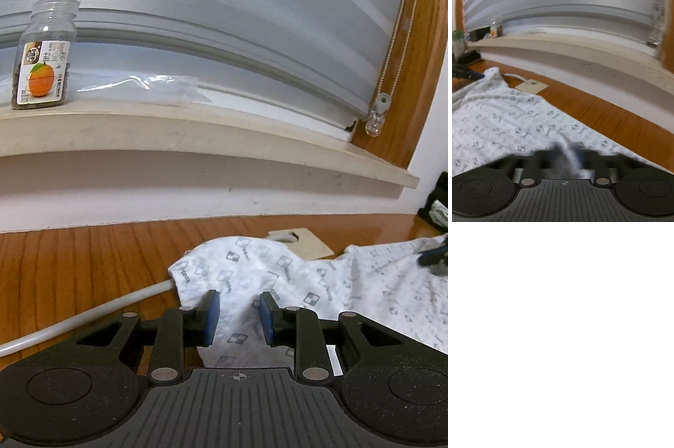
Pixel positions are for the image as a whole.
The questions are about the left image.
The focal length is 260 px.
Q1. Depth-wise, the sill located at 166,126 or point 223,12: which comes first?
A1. It looks like the sill located at 166,126 is nearer.

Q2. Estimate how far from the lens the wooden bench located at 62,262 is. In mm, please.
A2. I'd estimate 174 mm.

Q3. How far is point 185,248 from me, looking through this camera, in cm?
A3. Its depth is about 23.0 cm.

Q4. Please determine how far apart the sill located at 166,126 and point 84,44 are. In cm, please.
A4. They're about 14.7 cm apart.

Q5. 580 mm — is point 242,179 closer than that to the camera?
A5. yes

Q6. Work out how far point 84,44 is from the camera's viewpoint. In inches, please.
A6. Approximately 7.1 in.

